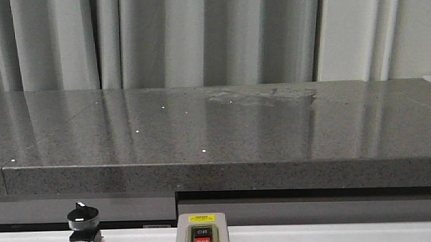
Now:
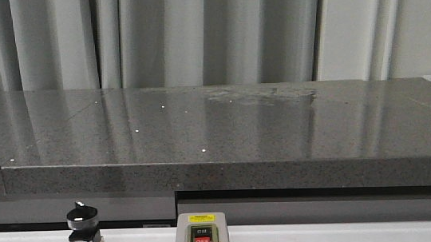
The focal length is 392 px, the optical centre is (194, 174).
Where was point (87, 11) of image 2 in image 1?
[87, 12]
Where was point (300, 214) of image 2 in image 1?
[300, 214]
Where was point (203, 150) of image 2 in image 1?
[204, 151]
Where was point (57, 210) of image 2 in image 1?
[57, 210]
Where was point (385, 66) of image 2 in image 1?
[385, 67]
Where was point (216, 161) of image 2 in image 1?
[217, 162]
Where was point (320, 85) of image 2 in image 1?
[320, 85]
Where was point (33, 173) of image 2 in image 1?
[33, 174]
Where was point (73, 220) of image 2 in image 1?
[73, 220]
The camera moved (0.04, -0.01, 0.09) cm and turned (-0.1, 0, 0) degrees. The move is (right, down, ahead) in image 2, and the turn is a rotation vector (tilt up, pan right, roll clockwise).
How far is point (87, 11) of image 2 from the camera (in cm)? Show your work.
Same point in image 1: (87, 12)
Lens distortion: small
Corrected for the turn = (87, 12) rotated by (0.1, 0, 0) degrees = (87, 11)
Parallax in x = 87 − 87 = 0 px, too small to triangulate
Depth ≈ 102.6 cm
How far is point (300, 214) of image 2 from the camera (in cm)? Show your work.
Same point in image 1: (300, 214)
Lens distortion: small
Corrected for the turn = (300, 214) rotated by (0.1, 0, 0) degrees = (300, 213)
Parallax in y = 213 − 214 = -1 px, too small to triangulate
Depth ≈ 53.7 cm
